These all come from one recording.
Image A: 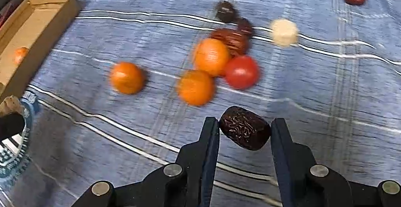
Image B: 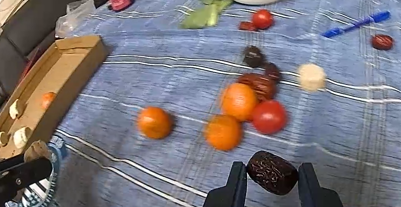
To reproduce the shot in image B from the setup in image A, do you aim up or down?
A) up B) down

A) up

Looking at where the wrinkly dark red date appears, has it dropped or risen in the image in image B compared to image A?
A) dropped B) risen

A) dropped

